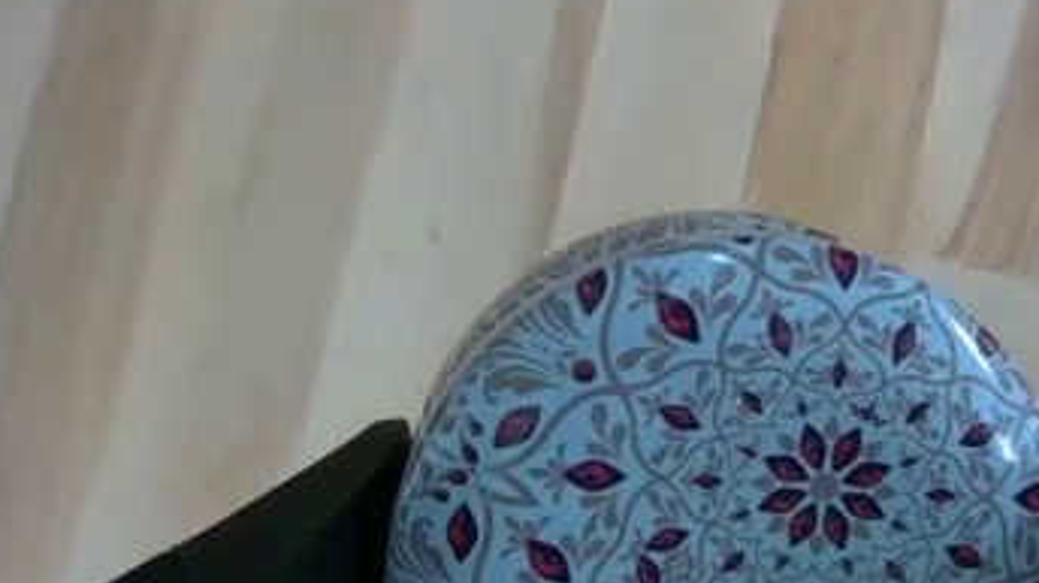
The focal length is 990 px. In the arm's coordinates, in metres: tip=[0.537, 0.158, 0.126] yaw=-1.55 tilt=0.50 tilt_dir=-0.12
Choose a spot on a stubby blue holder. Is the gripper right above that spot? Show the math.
Stubby blue holder: pixel (732, 536)
Where the gripper would land: (732, 473)
Offset right in the picture ≈ -0.004 m
Offset up in the picture ≈ -0.005 m
Picture right, in the arm's axes = (cos(yaw), sin(yaw)) = (cos(-1.55), sin(-1.55)) = (0.021, -1.000)
Picture up, in the arm's axes = (-sin(yaw), cos(yaw)) = (1.000, 0.021)
Move = offset right × picture right + offset up × picture up = -0.004 × (0.021, -1.000) + (-0.005) × (1.000, 0.021) = (-0.005, 0.004) m
Goal = tip + move = (0.537, 0.158) + (-0.005, 0.004) = (0.532, 0.162) m
Distance to move = √((-0.005)² + 0.004²) = 0.006 m
Lined up (within 0.02 m)? 0.006 < 0.02, so yes
